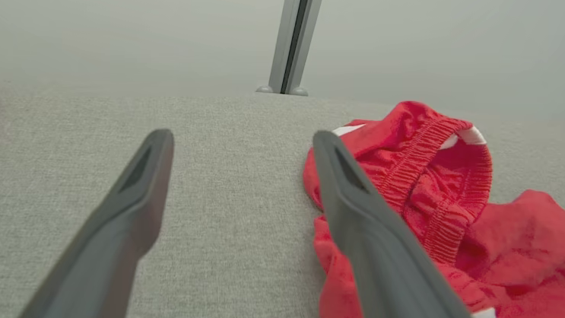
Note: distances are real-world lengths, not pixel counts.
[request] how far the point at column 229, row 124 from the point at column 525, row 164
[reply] 314 mm.
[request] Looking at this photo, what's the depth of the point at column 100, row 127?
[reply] 322 mm.
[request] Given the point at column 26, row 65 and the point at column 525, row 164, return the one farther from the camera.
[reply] The point at column 26, row 65.
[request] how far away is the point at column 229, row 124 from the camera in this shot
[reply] 366 mm.
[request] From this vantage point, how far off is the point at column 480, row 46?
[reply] 805 mm.
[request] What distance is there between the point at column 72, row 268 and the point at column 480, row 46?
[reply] 912 mm.
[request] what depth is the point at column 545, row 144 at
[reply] 468 mm.
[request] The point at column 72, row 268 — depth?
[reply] 65 mm.
